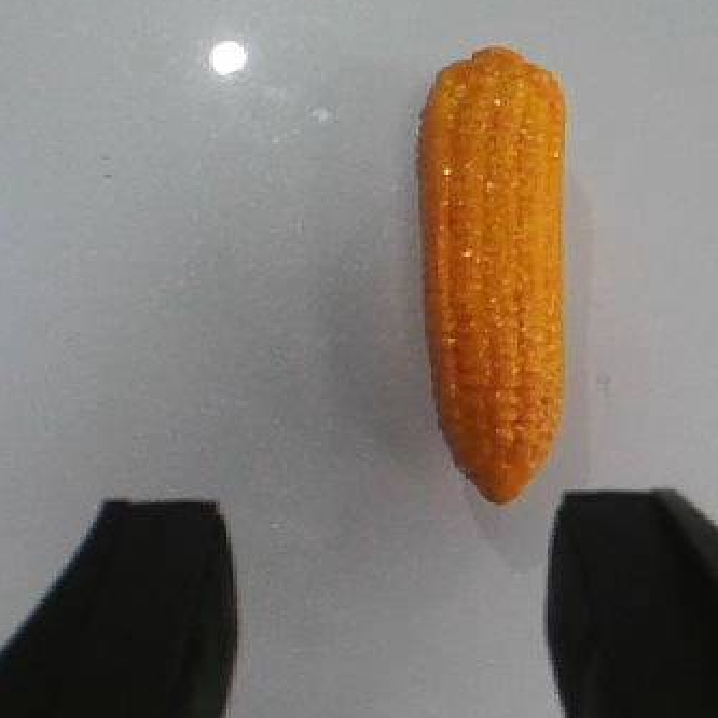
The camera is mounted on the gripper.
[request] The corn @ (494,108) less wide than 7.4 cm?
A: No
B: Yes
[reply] B: Yes
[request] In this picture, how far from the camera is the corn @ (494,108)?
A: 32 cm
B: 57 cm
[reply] A: 32 cm
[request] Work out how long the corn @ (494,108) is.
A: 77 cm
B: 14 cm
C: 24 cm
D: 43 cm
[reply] B: 14 cm
